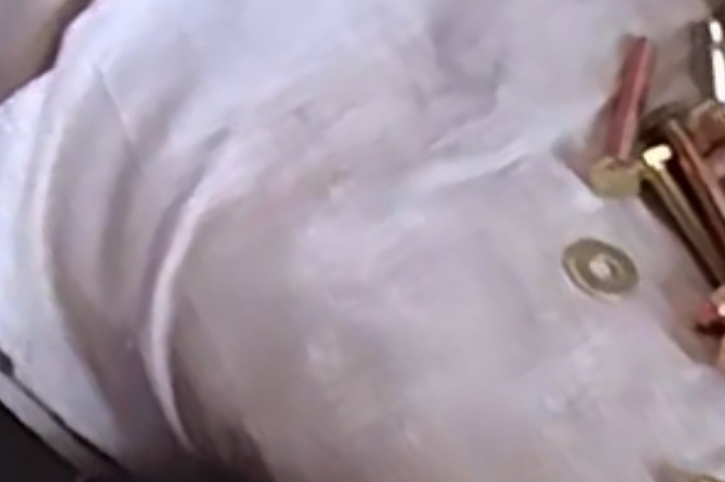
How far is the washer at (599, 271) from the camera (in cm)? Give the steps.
Edge pixels: (563, 267), (637, 267)
Real span ≈ 2.2 cm
Span in pixels = 637 - 563 = 74 px
Focal length ≈ 1430 px
Depth = focal length × real span / span in pixels = 1430 × 2.2 / 74 = 42.5 cm
